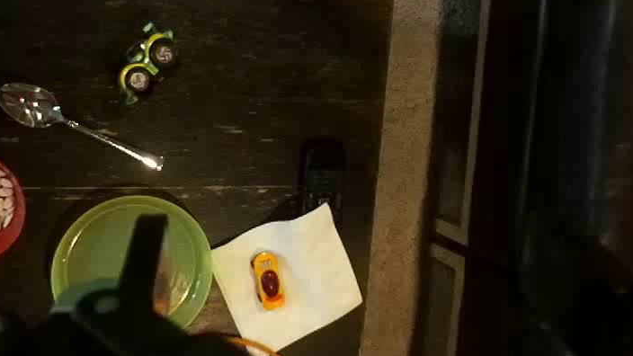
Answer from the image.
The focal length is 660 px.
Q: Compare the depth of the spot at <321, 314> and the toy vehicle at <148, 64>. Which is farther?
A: spot at <321, 314>
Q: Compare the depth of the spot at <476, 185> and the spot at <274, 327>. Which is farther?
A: spot at <476, 185>
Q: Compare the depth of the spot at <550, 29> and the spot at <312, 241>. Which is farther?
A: spot at <550, 29>
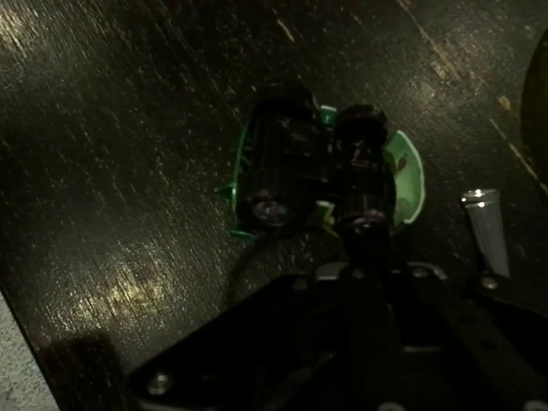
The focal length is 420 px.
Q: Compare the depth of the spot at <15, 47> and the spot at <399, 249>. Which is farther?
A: spot at <15, 47>
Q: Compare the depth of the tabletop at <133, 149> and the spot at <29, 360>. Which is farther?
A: spot at <29, 360>
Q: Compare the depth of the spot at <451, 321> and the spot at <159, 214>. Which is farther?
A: spot at <159, 214>
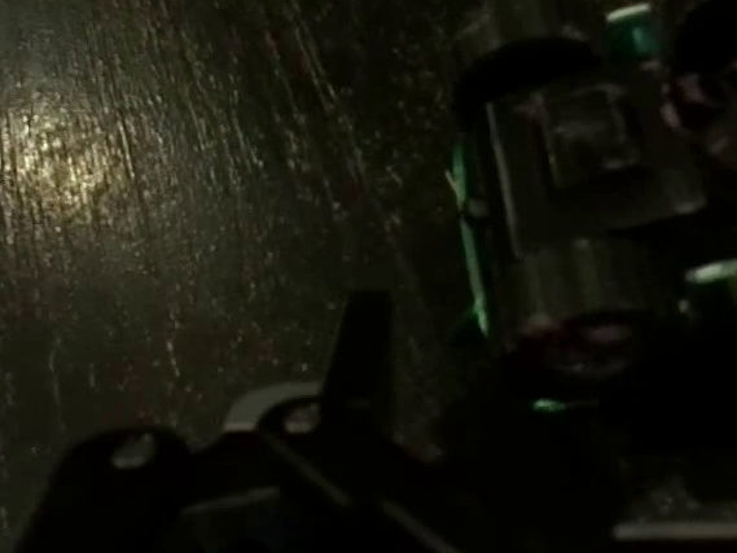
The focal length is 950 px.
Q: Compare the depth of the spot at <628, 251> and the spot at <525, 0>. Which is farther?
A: spot at <525, 0>
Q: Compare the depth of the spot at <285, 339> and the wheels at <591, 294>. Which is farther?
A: spot at <285, 339>
